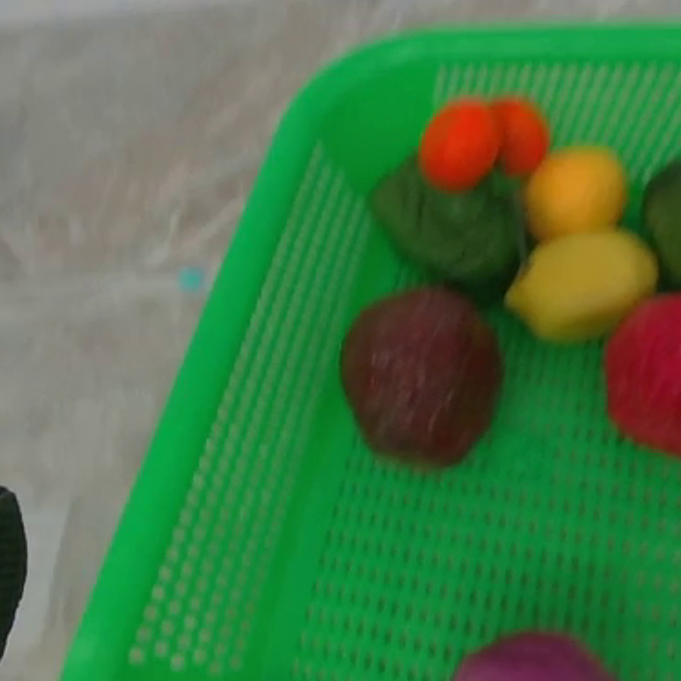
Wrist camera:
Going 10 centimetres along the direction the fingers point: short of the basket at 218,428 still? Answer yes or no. Yes
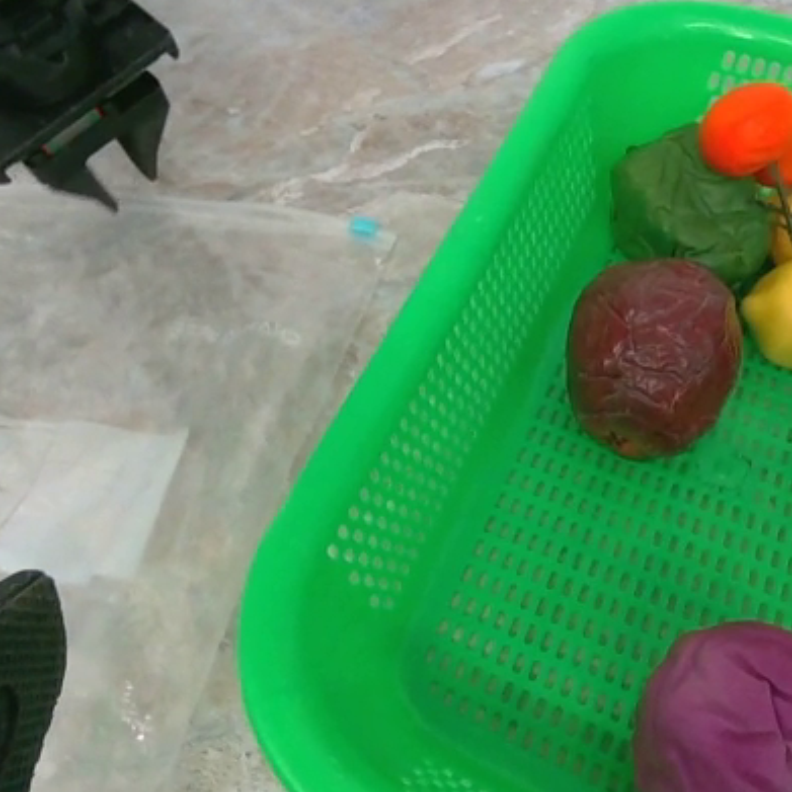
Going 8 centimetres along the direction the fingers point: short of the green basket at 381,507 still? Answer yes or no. Yes
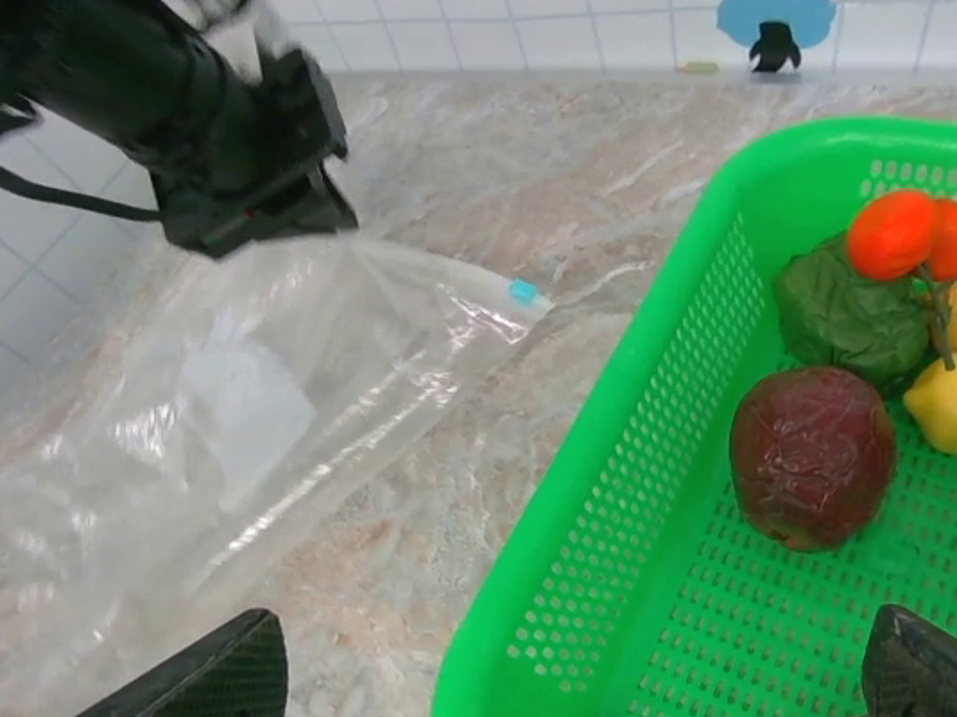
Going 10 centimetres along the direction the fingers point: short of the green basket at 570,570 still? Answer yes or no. Yes
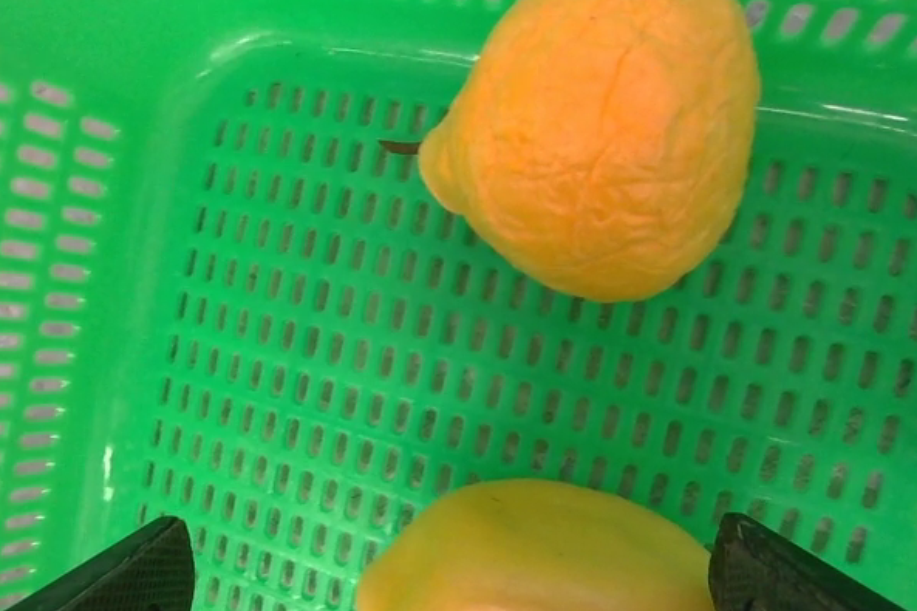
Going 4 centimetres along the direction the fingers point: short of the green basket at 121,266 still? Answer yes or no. Yes
